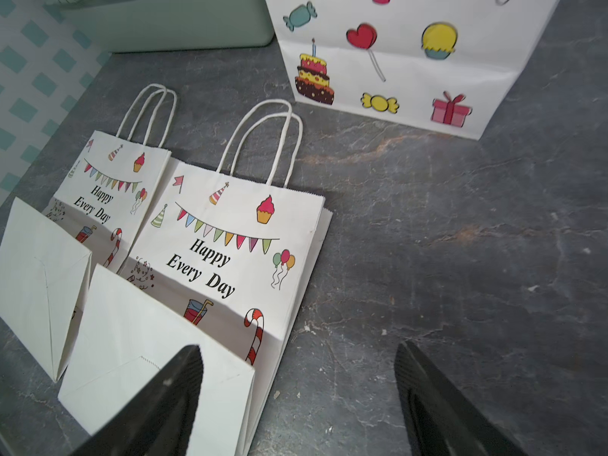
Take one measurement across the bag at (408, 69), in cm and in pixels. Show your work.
Real span ≈ 21.9 cm
Edge pixels: (286, 69), (522, 69)
Apparent span = 522 − 286 = 236 px
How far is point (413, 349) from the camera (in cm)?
8.6
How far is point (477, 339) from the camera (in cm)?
19.2
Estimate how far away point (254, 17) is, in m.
0.346
